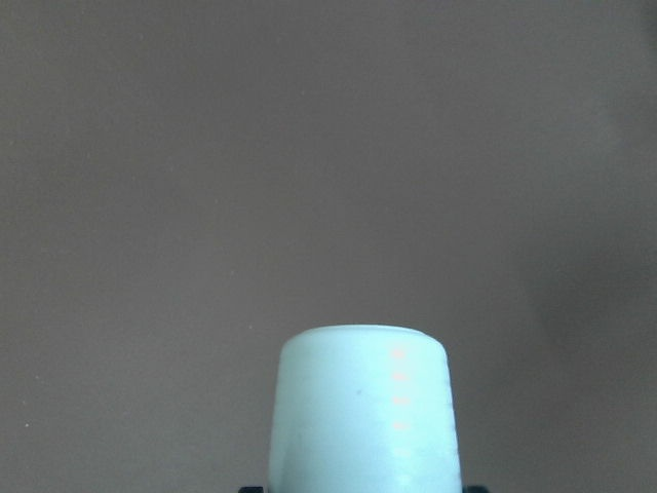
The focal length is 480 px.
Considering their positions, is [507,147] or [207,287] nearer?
[507,147]

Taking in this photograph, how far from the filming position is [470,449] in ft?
1.240

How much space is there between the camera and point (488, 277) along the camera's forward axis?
0.319 metres

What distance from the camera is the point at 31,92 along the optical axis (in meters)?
0.253

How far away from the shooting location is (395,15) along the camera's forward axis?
251mm

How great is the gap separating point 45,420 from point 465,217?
32.1cm

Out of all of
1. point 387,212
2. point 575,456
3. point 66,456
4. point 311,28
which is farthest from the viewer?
point 575,456

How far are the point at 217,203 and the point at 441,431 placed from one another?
201 millimetres

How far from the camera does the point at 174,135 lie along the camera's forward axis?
0.877 ft

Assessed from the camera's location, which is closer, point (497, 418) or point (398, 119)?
point (398, 119)

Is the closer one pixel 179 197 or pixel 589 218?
pixel 179 197

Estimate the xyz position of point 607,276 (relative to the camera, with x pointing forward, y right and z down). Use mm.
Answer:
(326, 190, 19)

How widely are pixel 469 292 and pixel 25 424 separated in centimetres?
32.5

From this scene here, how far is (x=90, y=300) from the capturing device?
0.303 m

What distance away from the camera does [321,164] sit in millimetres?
280

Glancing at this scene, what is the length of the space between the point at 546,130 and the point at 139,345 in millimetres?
291

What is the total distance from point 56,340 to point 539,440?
1.196ft

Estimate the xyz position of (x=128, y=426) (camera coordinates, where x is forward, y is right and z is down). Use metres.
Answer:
(0.344, -0.144, 0.128)

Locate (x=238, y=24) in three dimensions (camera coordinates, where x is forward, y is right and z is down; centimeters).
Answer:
(24.8, -4.7, -11.7)

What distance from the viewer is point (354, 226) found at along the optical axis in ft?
0.974

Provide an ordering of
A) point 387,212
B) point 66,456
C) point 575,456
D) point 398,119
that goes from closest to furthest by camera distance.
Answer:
1. point 398,119
2. point 387,212
3. point 66,456
4. point 575,456

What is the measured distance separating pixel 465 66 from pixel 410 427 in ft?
0.699

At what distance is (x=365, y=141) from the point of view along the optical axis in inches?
10.88
